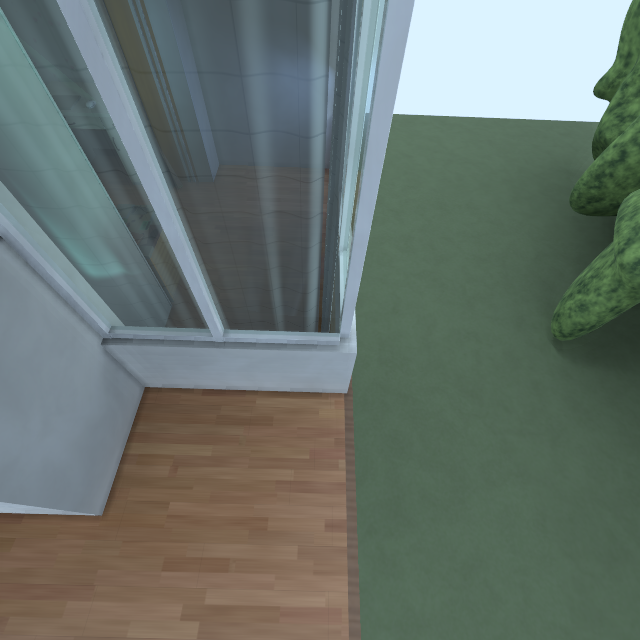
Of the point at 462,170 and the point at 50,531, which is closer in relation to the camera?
the point at 50,531

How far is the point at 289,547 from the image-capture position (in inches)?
72.58

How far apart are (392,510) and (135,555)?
367.4 centimetres

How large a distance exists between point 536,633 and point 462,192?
8516mm

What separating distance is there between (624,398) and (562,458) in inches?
68.37

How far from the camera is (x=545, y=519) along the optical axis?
14.995 ft

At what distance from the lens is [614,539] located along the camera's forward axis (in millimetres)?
4462

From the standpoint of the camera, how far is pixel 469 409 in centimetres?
540.9

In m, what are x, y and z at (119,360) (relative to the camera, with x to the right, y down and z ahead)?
(-1.203, 0.243, 1.999)

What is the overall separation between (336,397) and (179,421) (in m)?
1.06

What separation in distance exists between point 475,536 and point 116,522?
446.4 cm

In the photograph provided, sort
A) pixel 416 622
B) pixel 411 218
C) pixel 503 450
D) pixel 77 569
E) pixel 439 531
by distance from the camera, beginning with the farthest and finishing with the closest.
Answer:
1. pixel 411 218
2. pixel 503 450
3. pixel 439 531
4. pixel 416 622
5. pixel 77 569

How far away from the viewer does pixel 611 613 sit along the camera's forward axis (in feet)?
13.24

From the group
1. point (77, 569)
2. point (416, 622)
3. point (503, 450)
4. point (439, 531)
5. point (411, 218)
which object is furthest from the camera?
point (411, 218)

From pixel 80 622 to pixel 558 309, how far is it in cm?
703.4

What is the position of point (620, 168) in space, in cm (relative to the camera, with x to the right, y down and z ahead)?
(557.0, -280.8, 617.5)

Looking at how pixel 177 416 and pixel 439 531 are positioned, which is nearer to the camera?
pixel 177 416

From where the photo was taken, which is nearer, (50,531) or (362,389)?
(50,531)

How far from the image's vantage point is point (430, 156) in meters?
9.55

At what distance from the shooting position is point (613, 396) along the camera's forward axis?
5.60 meters

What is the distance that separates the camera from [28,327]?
137.7 cm

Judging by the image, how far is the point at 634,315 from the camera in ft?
21.53

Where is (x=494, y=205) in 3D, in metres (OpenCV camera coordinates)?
(4.386, -2.878, 8.375)
